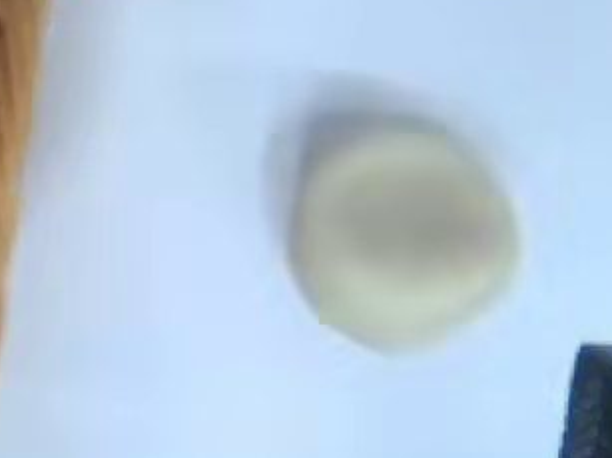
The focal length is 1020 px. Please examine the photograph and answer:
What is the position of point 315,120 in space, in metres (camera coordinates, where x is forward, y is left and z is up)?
(0.285, -0.003, 0.030)

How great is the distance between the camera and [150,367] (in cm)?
29.5

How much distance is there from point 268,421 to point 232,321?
30 millimetres

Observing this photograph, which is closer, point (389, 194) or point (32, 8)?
point (32, 8)

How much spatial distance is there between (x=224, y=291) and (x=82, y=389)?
1.99 inches

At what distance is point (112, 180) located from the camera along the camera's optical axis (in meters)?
0.288

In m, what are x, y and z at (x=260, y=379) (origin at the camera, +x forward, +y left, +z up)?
(0.295, 0.013, -0.043)

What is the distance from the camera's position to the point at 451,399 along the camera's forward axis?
0.967 ft

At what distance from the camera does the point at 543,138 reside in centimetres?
28.5

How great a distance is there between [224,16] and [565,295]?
0.120m

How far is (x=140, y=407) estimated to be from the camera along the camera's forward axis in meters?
0.296

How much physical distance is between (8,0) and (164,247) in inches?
4.13

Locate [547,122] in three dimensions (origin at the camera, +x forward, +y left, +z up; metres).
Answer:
(0.284, -0.065, 0.029)

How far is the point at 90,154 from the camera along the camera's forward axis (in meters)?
0.286

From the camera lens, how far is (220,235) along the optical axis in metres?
0.289

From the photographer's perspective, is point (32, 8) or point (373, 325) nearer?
point (32, 8)

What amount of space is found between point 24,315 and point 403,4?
0.457 feet

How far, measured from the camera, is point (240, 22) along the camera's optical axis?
0.281m

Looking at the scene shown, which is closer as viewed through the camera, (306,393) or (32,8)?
(32,8)

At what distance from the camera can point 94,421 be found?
29.7 cm
